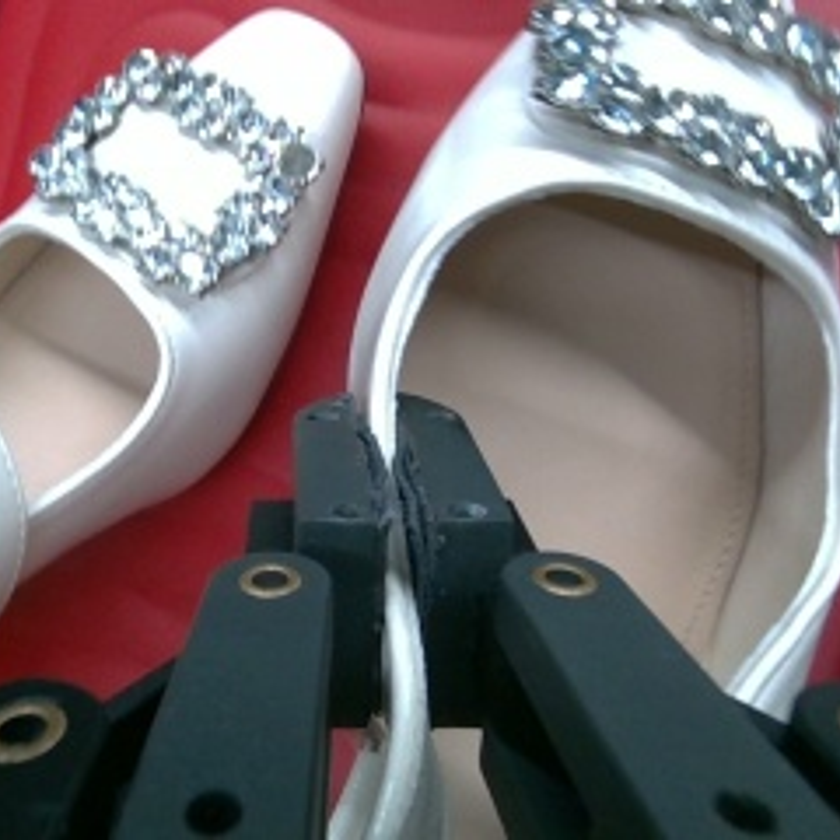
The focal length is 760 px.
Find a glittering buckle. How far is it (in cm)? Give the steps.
Position in the image: (183, 253)
Edges: (119, 249), (233, 90)
Size in pixels = sqrt((233 - 119)^2 + (249 - 90)^2) = 196 px
Physical size: about 4.0 cm
Depth = focal length * physical size / size in pixels = 760 * 4.0 / 196 = 15.5 cm
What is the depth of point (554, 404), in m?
0.151
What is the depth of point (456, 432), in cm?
10.5
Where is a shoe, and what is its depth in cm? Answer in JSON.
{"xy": [71, 369], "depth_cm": 18.1}
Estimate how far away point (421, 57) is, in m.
0.170
